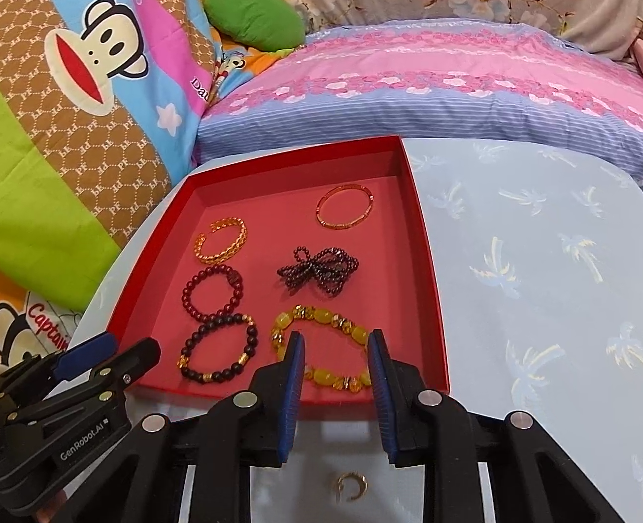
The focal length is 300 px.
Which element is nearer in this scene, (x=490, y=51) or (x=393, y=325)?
(x=393, y=325)

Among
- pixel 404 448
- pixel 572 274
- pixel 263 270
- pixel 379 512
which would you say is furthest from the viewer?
pixel 263 270

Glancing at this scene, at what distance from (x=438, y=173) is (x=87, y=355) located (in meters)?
0.350

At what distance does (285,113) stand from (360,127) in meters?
0.119

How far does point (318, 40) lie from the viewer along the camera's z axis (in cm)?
83.0

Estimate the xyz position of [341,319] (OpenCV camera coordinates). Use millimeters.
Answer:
(13, 39, 205)

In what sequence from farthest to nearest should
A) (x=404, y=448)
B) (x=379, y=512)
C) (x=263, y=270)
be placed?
(x=263, y=270) → (x=379, y=512) → (x=404, y=448)

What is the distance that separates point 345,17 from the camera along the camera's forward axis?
2.837 ft

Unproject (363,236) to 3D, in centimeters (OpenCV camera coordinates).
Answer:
(3.6, -2.1, 26.0)

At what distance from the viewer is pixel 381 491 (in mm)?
132

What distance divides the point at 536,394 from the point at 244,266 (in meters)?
0.253

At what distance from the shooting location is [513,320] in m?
0.175

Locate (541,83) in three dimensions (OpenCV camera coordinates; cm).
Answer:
(38.2, -31.7, 36.4)

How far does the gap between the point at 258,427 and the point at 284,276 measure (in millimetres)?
175

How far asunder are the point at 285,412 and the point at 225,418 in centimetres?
1.7

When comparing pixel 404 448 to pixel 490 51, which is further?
pixel 490 51

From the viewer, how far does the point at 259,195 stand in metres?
0.337

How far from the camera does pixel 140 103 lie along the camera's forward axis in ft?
1.195

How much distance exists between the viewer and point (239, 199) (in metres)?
0.343

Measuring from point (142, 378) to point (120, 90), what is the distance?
15.82 inches

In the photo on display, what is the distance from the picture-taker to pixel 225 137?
19.00 inches

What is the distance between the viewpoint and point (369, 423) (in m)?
0.161

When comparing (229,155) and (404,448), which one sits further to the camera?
(229,155)
